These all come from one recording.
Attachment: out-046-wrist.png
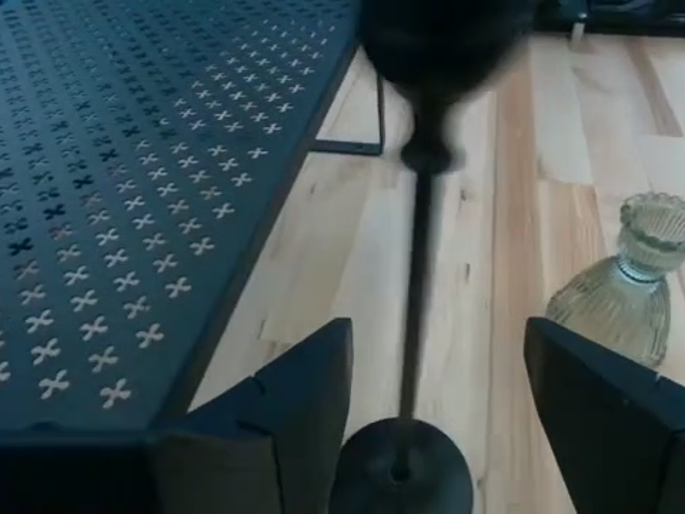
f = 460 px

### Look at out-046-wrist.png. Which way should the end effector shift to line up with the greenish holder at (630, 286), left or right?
I'm going with right.

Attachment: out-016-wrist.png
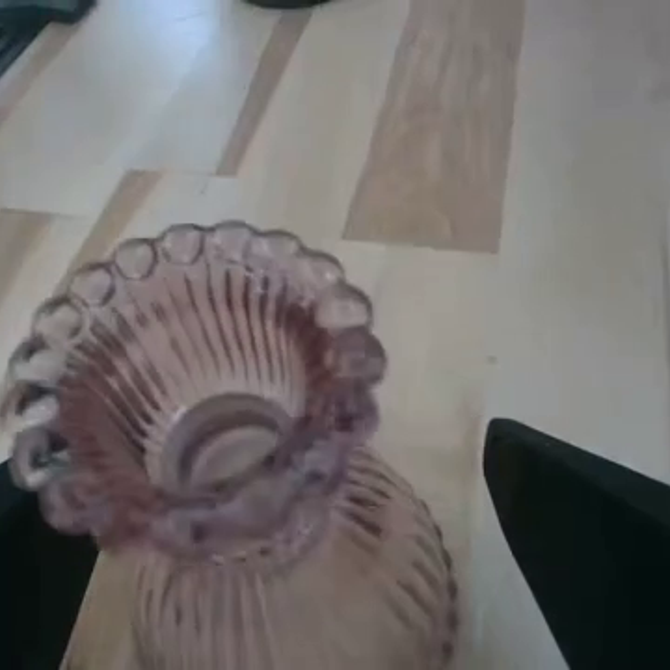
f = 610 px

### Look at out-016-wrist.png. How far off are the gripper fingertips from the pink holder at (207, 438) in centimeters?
roughly 3.2 cm

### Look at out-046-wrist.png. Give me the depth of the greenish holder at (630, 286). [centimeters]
24.2 cm or so.

